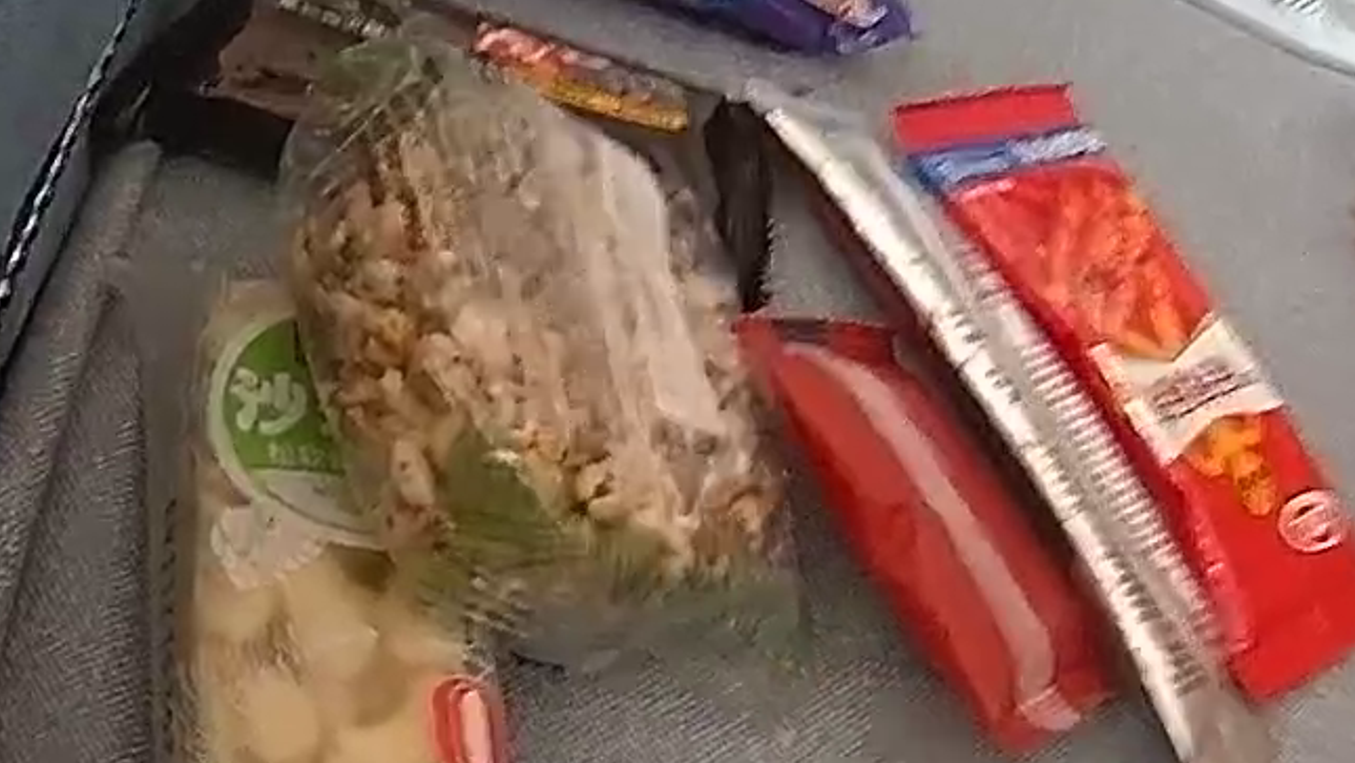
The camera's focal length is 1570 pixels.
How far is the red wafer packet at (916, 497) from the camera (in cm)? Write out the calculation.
Actual size ≈ 8.1 cm
Opposite edges: (791, 319), (1074, 723)
Apparent size = √((1074 − 791)² + (723 − 319)²) = 493 px
Depth = focal length × actual size / apparent size = 1570 × 8.1 / 493 = 25.8 cm
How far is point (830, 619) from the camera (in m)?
0.251
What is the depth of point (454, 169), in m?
0.206
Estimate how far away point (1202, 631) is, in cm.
26.6
